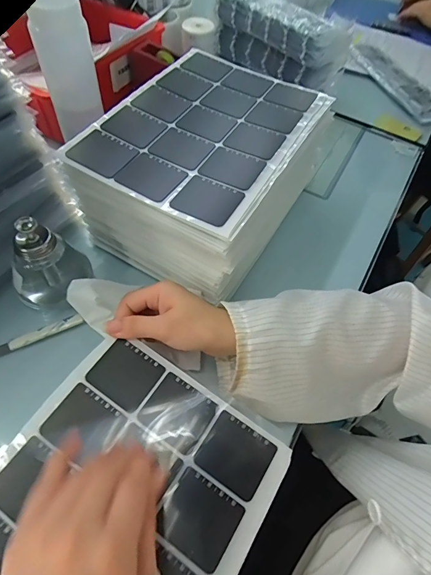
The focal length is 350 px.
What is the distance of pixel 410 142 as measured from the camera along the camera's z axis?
0.60 metres

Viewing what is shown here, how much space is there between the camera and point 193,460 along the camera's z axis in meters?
0.28

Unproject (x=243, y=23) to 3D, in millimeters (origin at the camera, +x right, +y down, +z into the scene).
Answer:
(52, -498, 658)

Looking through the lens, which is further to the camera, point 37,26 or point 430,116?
point 430,116

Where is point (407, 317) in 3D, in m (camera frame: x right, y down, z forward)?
(0.188, 0.030, 0.342)

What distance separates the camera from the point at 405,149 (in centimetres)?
59.9

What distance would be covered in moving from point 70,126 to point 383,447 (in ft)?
1.78

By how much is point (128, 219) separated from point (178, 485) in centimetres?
25.3

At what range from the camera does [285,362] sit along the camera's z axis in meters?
0.30

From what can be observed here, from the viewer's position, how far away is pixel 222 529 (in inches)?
10.31

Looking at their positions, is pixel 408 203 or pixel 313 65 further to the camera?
pixel 408 203

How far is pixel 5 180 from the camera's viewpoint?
0.35 m

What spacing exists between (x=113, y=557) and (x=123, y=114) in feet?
1.27

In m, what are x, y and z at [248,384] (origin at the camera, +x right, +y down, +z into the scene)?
(0.028, 0.082, 0.294)

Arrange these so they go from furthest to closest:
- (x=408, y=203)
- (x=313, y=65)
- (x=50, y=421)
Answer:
1. (x=408, y=203)
2. (x=313, y=65)
3. (x=50, y=421)

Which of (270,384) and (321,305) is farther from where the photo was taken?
(321,305)

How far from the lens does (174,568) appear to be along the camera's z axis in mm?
247

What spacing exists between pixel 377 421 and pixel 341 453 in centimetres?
17.0

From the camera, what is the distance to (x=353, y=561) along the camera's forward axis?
0.28 metres

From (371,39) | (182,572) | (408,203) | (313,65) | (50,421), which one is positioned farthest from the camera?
(408,203)

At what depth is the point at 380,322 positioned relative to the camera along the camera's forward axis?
33.4 centimetres

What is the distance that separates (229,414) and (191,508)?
3.00 inches

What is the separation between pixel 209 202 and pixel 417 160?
454 millimetres
